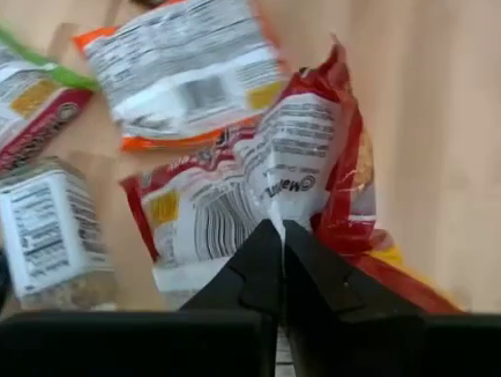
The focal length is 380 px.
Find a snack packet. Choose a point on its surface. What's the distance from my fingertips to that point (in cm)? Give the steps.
Where the fingertips would meet: pixel (280, 234), depth ≈ 10.9 cm
Snack packet: pixel (186, 65), depth ≈ 24.4 cm
Ahead = object depth - fingertip depth = 24.4 - 10.9 = 13.5 cm
Right of the fingertips ≈ -4.8 cm
Down from the fingertips ≈ -8.7 cm
Distance = sqrt(ahead^2 + right^2 + down^2) = sqrt(13.5^2 + (-4.8)^2 + (-8.7)^2) = 16.8 cm
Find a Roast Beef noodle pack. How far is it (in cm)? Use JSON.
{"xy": [285, 169], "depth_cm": 10.9}
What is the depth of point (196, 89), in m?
0.239
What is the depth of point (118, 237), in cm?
25.2
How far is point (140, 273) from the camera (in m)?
0.245
